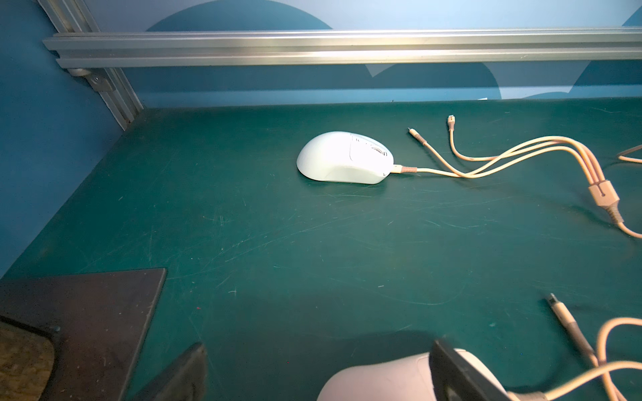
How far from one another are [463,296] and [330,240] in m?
0.115

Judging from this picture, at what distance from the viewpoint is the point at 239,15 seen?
30.6 cm

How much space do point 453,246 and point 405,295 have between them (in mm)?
70

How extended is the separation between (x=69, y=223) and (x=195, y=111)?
21.6 centimetres

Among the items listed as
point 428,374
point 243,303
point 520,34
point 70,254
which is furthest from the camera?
point 520,34

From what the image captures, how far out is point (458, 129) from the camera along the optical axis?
0.319 metres

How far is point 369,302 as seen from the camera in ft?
0.573

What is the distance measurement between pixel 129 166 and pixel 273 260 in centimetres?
23.1

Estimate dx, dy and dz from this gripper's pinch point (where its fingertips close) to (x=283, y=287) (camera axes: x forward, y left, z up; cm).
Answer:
(8.8, 2.7, -0.3)

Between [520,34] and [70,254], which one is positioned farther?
[520,34]

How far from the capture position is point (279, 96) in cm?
37.1

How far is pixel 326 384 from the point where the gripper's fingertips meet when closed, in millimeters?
66

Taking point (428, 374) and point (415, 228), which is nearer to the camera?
point (428, 374)

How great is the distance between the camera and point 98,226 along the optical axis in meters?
0.224

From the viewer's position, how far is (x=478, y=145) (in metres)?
0.296

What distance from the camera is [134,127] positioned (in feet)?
1.087

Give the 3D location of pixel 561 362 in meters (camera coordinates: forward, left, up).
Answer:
(0.150, -0.165, -0.090)

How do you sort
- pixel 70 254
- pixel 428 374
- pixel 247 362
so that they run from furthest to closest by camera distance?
pixel 70 254 > pixel 247 362 > pixel 428 374

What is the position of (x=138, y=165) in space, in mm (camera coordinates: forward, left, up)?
(280, 222, 62)

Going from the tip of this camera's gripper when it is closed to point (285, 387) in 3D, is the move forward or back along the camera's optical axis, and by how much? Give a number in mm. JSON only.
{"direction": "forward", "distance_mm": 47}

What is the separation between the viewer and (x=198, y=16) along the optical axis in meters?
0.306

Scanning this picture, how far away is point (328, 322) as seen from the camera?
0.546 feet

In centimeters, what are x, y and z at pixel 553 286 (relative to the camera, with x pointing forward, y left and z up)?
(18.3, -19.3, -5.2)

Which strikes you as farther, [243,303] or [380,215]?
[380,215]

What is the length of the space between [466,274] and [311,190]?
0.162 m

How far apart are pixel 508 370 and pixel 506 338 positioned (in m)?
0.020

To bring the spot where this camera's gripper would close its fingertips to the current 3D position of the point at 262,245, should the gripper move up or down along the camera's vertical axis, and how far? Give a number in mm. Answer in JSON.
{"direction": "up", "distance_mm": 27}
